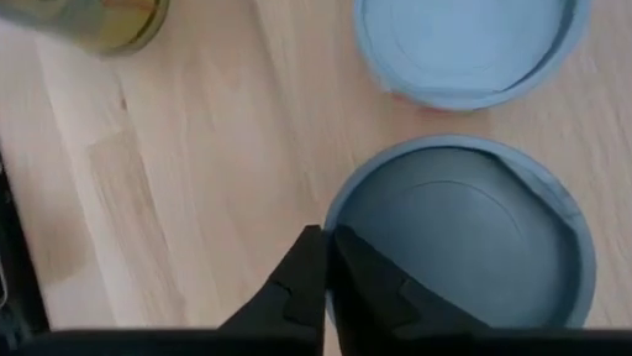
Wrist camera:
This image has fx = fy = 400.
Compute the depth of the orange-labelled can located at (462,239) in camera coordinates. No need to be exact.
4 in
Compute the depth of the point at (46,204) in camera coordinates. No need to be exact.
9 in
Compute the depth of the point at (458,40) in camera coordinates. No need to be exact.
5 in
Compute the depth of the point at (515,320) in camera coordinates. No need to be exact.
4 in
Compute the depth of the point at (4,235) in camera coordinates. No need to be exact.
9 in
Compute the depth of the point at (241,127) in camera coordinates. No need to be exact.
8 in
